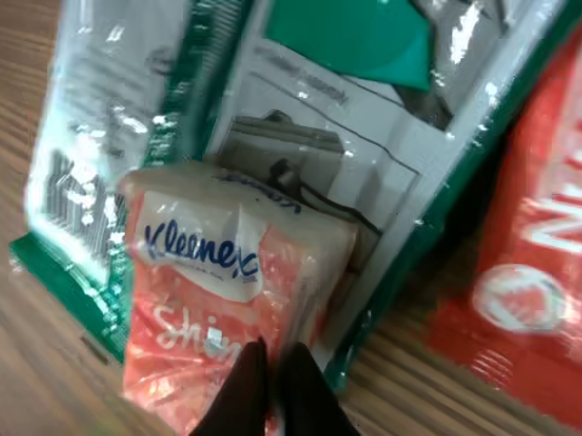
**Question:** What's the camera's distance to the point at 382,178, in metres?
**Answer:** Roughly 0.085 m.

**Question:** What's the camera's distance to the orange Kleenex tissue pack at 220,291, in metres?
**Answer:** Roughly 0.088 m.

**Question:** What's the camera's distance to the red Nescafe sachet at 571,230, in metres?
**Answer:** Roughly 0.071 m.

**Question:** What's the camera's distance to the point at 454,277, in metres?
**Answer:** Roughly 0.096 m.

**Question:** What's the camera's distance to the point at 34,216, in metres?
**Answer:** Roughly 0.153 m.

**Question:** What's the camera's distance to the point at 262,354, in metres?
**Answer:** Roughly 0.083 m.

